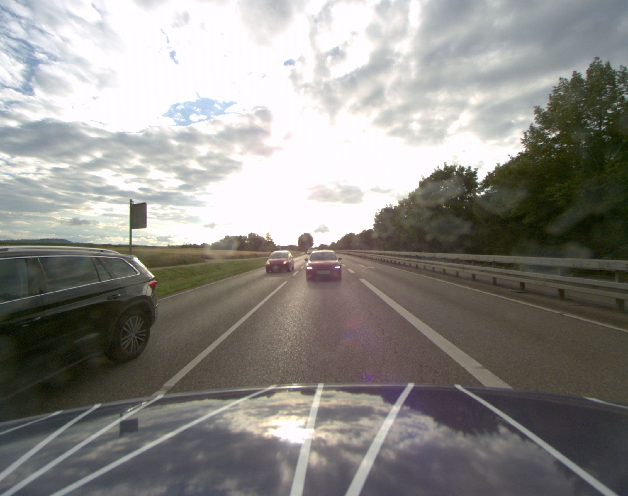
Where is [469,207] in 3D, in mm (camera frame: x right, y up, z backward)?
(19719, 5080, -33178)

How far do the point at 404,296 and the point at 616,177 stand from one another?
51.7 ft

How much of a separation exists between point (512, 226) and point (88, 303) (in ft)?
92.9

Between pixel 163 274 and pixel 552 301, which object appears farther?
pixel 163 274

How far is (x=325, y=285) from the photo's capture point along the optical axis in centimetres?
1192

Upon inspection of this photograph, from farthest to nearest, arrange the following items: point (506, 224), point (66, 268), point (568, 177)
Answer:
point (506, 224), point (568, 177), point (66, 268)

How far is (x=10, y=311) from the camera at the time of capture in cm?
281

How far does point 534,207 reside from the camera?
1892 centimetres

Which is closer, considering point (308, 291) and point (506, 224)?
point (308, 291)

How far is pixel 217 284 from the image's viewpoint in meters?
13.9

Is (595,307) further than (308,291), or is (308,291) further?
(308,291)

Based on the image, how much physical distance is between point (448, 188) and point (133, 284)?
37.9 metres

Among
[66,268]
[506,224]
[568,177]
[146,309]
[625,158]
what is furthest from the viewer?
[506,224]

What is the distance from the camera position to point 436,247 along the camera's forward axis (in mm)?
45259

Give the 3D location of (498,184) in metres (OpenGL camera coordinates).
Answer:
(13.83, 4.72, -19.57)

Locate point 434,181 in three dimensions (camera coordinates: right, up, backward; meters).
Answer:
(17.69, 9.68, -38.36)

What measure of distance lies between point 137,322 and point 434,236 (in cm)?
4363

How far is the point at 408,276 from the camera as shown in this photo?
14.6 metres

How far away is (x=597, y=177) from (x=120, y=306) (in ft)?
77.3

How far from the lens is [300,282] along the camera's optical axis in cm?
1312

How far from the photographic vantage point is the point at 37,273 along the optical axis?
117 inches

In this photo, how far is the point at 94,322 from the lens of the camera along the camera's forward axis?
132 inches

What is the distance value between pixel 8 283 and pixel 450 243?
40483 mm
